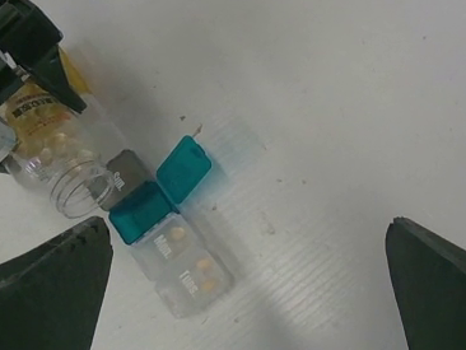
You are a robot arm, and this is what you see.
**If the gripper were to line up with the bottle at column 55, row 161, would it shift left or right?**
left

**How far ahead along the tool axis is the bottle at column 55, row 161 from the TCP? I need it in mm. Leave out the unit.**
100

